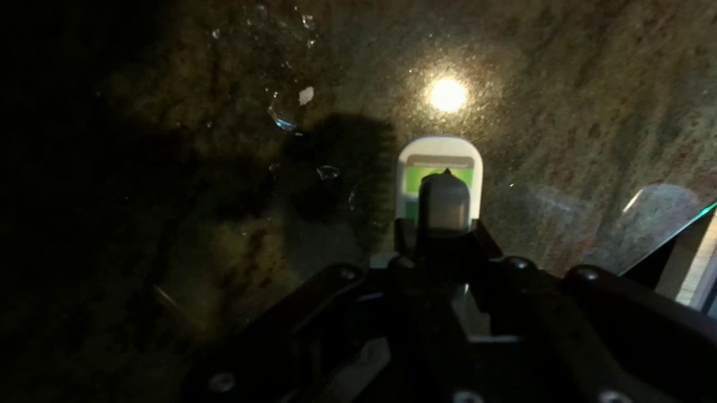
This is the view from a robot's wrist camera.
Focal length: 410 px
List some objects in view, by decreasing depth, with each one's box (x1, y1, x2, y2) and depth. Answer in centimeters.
1. clear plastic piece: [483, 182, 713, 275], 29.6 cm
2. clear plastic piece: [316, 165, 341, 180], 24.8 cm
3. clear plastic piece: [267, 92, 298, 131], 23.2 cm
4. small white crumb: [299, 86, 314, 106], 23.1 cm

